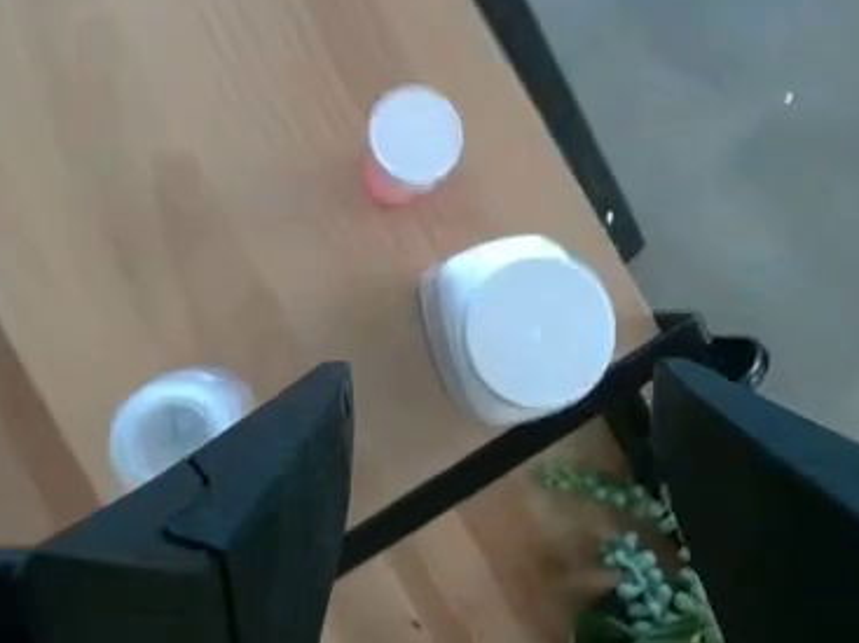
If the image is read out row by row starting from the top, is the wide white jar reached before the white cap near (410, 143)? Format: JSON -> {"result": "no"}
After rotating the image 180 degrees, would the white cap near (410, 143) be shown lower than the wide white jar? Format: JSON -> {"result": "yes"}
